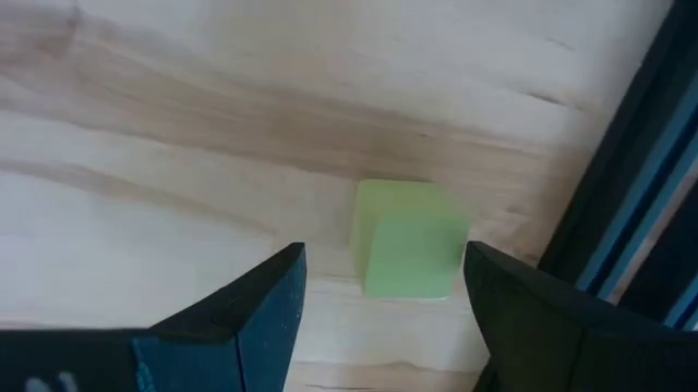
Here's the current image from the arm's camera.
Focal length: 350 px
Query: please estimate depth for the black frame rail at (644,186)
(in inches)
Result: ~4.8 in
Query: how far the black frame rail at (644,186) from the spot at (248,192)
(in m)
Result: ~0.138 m
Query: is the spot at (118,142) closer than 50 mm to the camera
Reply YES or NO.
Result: NO
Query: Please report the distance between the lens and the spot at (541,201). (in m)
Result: ~0.139 m
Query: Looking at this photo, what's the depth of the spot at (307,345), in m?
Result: ~0.151 m
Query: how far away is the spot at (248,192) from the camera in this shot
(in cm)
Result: ~11.8 cm
